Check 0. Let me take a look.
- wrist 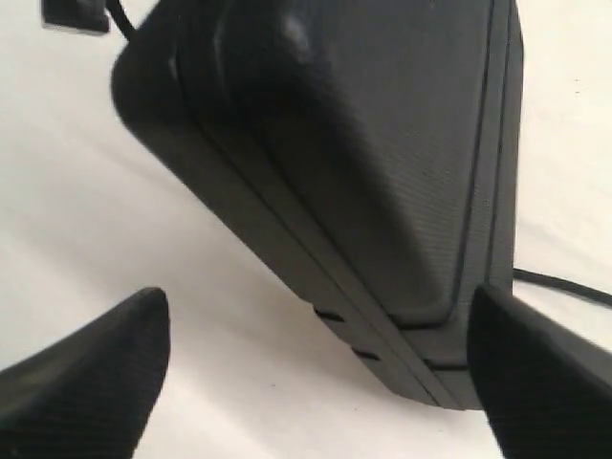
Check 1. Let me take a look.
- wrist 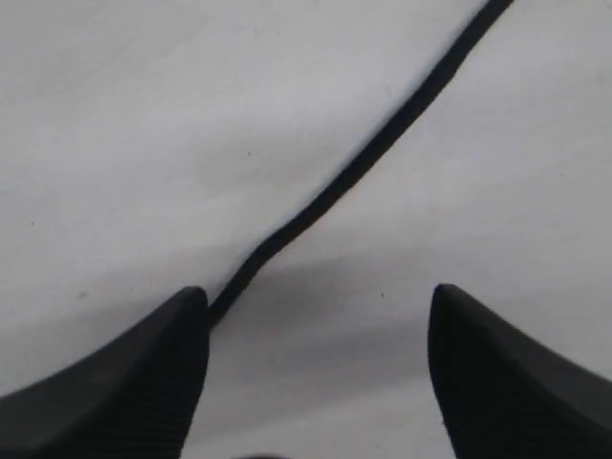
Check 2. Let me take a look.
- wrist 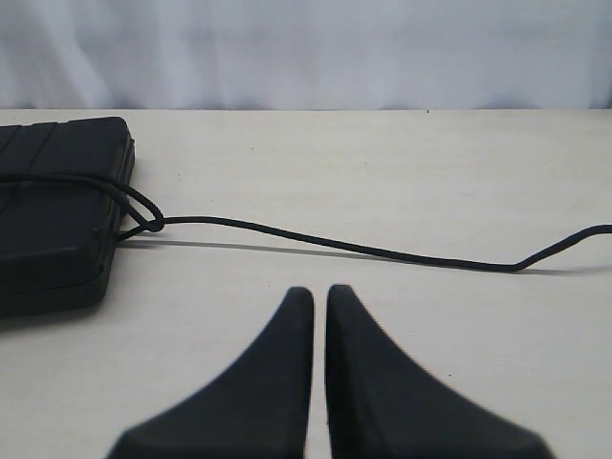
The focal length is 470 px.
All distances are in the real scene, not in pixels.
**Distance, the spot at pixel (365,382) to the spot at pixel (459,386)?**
Looks like 27.5 cm.

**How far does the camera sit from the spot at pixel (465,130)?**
Roughly 64.9 cm from the viewpoint.

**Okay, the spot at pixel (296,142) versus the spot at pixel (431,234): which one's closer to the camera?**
It's the spot at pixel (431,234).

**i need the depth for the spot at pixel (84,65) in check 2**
Close to 69.5 cm.

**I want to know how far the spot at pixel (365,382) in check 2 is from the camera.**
About 7.1 cm.

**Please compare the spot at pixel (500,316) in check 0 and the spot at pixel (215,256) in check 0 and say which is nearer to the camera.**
The spot at pixel (500,316) in check 0 is nearer the lens.

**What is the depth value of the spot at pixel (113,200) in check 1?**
17.3 cm from the camera.

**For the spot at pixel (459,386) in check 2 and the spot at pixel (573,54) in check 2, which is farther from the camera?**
My answer is the spot at pixel (573,54) in check 2.

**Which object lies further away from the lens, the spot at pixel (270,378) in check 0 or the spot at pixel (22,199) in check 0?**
I think the spot at pixel (22,199) in check 0.

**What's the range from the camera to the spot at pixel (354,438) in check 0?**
That's 24.4 cm.

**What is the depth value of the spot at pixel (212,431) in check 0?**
It's roughly 24.2 cm from the lens.

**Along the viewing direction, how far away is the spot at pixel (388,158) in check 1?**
Roughly 18.1 cm.

